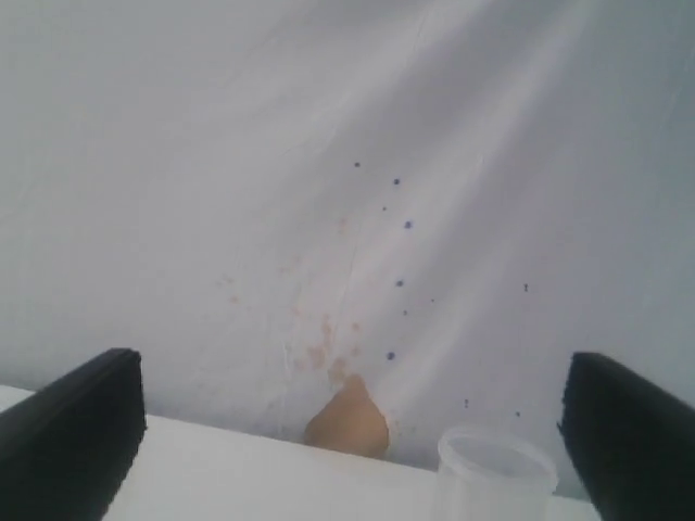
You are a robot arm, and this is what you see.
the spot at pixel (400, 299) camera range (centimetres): 77.0
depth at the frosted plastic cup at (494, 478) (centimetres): 46.7
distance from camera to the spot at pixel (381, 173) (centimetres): 75.2
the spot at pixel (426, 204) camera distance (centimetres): 75.5
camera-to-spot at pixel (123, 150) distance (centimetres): 74.4
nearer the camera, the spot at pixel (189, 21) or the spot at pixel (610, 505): spot at pixel (610, 505)
